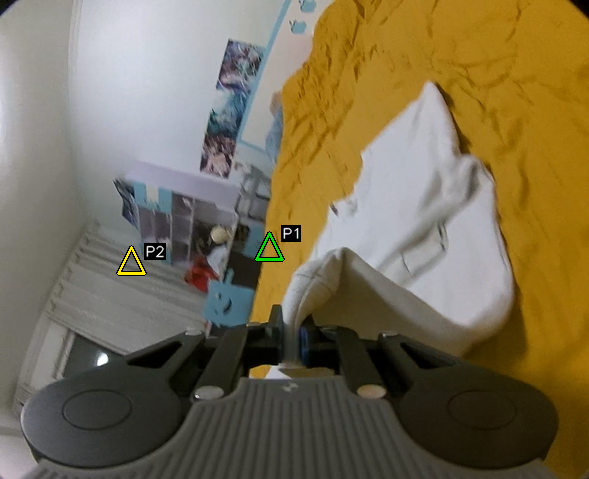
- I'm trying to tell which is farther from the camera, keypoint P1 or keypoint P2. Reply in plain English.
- Keypoint P2, I'd say.
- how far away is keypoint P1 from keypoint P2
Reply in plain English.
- It comes to 2.38 metres.
